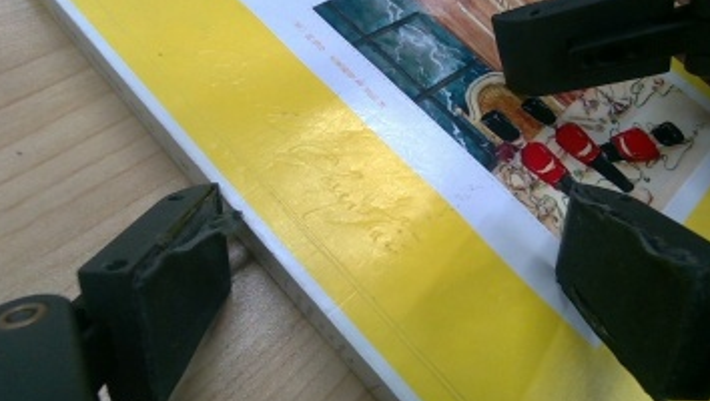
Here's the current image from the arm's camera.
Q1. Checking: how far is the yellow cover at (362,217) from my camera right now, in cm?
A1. 9.3 centimeters

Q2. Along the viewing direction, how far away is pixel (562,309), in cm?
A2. 9.2 centimeters

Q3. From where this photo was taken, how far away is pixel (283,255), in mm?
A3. 86 millimeters

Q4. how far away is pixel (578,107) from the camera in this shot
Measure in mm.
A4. 128 millimeters

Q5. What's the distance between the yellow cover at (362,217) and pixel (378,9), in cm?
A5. 6.7 centimeters

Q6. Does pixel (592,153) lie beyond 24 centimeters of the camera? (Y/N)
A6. N

